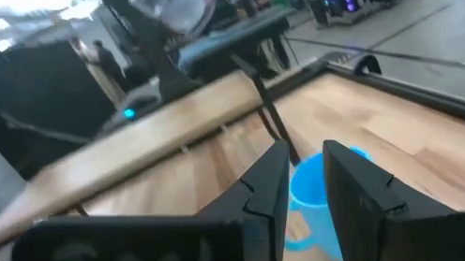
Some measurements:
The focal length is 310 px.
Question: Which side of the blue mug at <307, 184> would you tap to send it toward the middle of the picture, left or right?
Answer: right

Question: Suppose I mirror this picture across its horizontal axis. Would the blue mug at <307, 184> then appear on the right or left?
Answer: right

